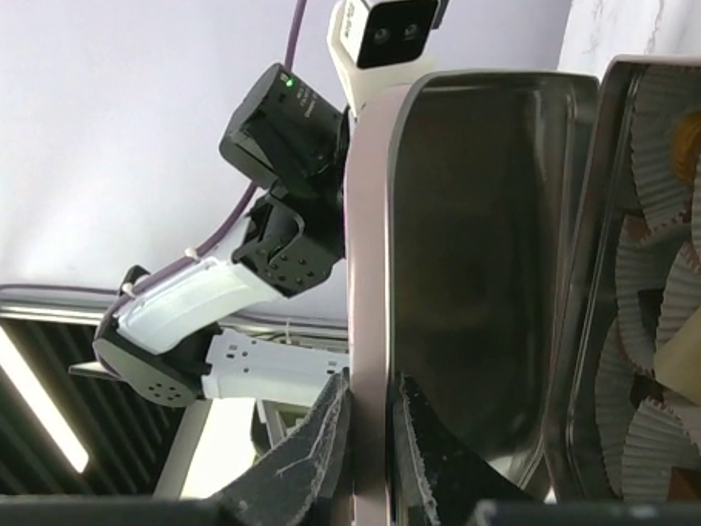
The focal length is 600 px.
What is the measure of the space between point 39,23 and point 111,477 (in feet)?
12.245

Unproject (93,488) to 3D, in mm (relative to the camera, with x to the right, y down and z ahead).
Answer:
(-1589, 1391, 3706)

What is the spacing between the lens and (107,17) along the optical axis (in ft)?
2.450

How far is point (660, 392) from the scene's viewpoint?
0.209 meters

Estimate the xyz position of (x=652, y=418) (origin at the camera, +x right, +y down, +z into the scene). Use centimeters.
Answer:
(11.1, 5.7, 21.2)

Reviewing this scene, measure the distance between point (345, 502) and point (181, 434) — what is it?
14.849 feet

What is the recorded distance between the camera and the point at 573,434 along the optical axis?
0.932 ft

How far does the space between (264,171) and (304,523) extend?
1.186 ft

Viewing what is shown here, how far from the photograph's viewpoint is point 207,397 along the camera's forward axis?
0.623m

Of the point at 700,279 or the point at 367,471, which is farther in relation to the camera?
the point at 700,279

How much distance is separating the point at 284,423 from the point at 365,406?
83.0 centimetres

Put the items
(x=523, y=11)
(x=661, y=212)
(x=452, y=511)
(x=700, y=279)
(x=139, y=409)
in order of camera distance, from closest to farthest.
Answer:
(x=452, y=511) < (x=700, y=279) < (x=661, y=212) < (x=523, y=11) < (x=139, y=409)

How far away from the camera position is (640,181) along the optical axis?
24.3 cm

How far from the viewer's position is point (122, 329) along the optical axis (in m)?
0.576

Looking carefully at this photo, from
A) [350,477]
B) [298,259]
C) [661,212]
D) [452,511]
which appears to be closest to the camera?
[452,511]

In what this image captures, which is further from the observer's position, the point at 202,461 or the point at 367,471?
the point at 202,461

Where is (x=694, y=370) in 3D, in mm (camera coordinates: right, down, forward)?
(113, 35, 189)

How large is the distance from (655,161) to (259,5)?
57.7cm

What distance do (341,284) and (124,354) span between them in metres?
0.451

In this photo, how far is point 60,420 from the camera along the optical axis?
327.3 centimetres

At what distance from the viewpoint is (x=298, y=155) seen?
0.388m

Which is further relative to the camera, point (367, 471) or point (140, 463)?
point (140, 463)

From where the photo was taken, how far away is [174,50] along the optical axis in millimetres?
762
